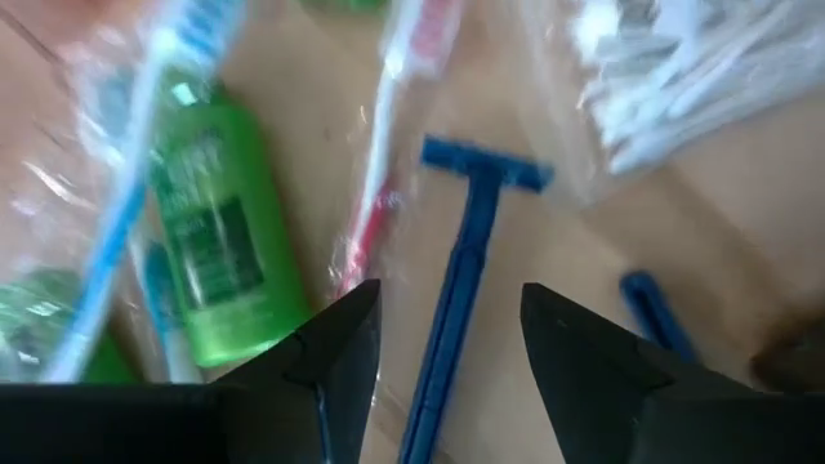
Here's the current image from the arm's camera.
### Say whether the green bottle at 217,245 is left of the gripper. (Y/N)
Y

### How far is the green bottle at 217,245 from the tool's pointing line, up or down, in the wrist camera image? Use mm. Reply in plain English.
Looks like 10 mm up.

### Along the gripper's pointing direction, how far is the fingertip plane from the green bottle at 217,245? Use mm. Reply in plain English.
Estimated 20 mm.

